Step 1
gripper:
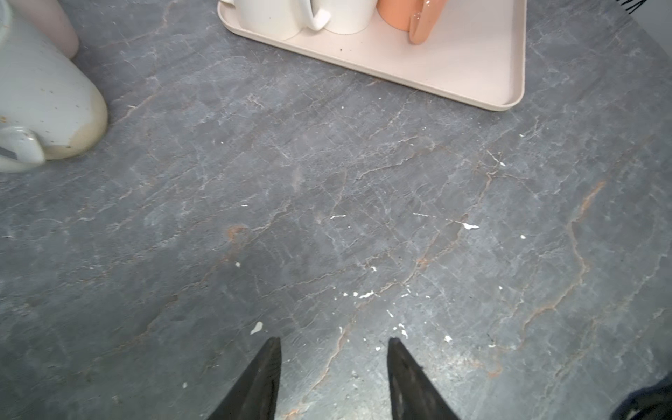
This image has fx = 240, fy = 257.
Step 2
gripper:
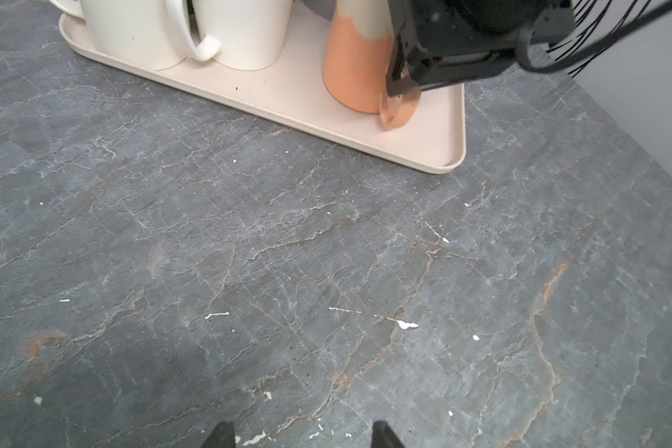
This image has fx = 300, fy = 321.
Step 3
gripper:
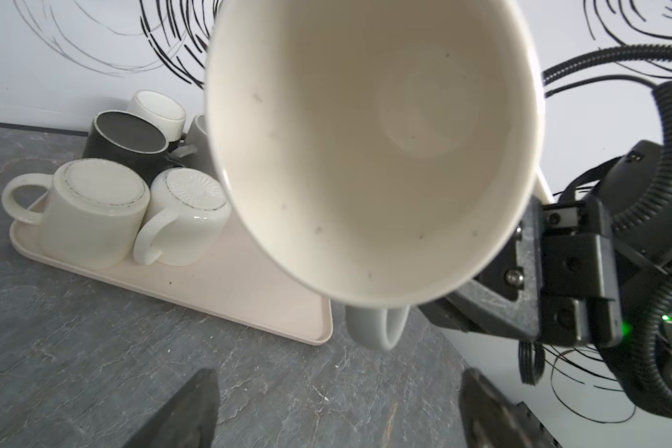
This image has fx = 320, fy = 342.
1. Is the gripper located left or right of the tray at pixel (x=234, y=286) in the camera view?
Right
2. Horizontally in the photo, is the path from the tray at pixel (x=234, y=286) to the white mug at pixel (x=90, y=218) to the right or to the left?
Left
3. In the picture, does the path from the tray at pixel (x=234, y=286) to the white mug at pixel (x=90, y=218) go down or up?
Up
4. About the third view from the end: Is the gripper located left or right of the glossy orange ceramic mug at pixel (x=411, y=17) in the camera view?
Left
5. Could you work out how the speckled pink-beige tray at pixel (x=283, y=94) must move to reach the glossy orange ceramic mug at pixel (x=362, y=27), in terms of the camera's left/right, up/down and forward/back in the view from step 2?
Right: 6.6 cm, up: 2.6 cm, back: 4.6 cm
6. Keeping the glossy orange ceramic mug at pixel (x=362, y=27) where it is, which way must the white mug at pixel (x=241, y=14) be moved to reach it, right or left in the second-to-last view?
Right
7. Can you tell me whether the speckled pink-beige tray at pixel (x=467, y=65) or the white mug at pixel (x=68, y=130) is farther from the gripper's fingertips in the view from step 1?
The speckled pink-beige tray
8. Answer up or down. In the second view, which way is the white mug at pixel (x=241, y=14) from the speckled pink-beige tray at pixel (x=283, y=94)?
Up
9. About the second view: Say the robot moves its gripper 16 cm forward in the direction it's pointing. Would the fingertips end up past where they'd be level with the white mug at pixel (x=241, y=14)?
No
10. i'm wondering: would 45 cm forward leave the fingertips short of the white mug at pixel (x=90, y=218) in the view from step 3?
No
